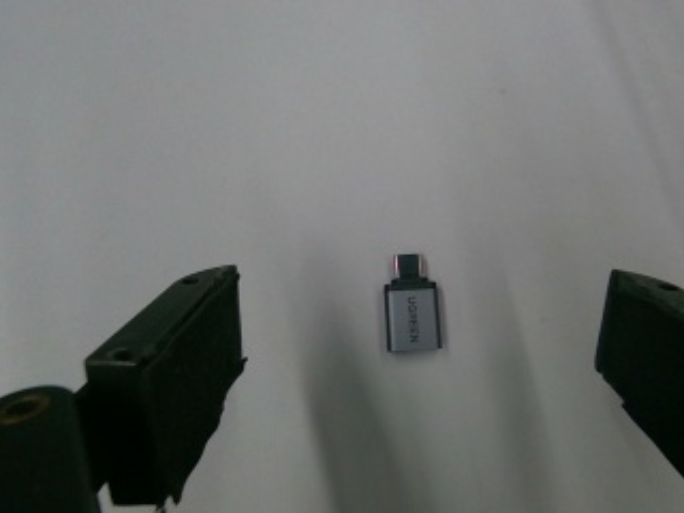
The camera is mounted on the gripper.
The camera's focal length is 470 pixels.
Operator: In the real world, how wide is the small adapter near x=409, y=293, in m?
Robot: A grasp on the small adapter near x=409, y=293 requires a jaw opening of about 0.014 m.
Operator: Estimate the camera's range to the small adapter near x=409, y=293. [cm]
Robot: The camera is separated from the small adapter near x=409, y=293 by 12.6 cm.
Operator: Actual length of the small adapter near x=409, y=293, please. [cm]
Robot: Physically, the small adapter near x=409, y=293 is about 2.6 cm in length.
